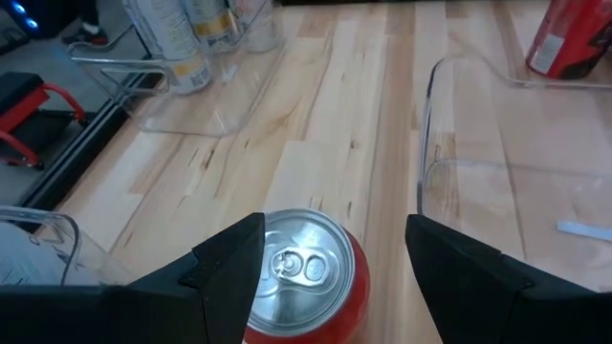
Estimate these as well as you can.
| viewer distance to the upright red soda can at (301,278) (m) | 0.12 |
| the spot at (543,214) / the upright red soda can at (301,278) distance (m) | 0.24 |
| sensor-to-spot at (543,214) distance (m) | 0.25 |
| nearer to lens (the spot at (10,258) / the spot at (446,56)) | spot at (10,258) |
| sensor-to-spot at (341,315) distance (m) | 0.12 |
